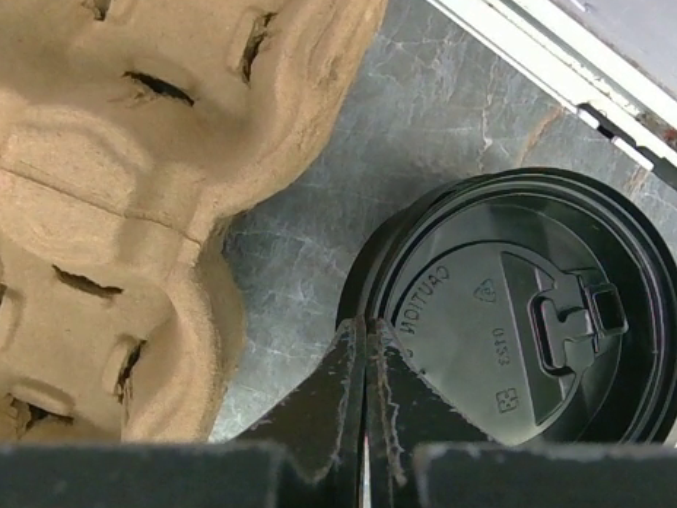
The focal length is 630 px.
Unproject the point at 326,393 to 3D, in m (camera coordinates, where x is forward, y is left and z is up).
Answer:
(0.097, 0.002, -0.021)

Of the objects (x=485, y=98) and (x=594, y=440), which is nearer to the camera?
(x=594, y=440)

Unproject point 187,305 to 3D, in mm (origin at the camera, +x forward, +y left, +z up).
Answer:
(159, 37, -13)

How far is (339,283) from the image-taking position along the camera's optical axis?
23.8 cm

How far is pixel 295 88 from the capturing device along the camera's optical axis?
153mm

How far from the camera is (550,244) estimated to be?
0.174 meters

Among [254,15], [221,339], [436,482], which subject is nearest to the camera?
[436,482]

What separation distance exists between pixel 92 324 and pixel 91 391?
0.85 inches

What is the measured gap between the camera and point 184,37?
0.192 m

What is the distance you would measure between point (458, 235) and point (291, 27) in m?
0.070

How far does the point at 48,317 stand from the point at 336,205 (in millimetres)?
102

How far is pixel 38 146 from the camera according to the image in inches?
6.07

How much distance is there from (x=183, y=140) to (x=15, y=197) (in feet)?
0.143

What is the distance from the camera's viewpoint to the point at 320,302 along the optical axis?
23.8cm

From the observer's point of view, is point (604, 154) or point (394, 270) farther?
point (604, 154)

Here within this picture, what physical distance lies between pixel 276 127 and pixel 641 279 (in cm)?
10.6

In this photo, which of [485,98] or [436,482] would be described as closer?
[436,482]

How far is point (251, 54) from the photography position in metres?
0.193

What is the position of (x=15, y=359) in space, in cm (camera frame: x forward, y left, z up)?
(20.2, 10.1, -3.3)

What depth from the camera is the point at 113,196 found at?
0.156m

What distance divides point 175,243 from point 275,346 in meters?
0.089

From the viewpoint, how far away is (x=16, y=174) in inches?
6.09

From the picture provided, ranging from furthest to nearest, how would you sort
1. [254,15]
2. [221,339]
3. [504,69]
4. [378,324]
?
[504,69], [254,15], [221,339], [378,324]
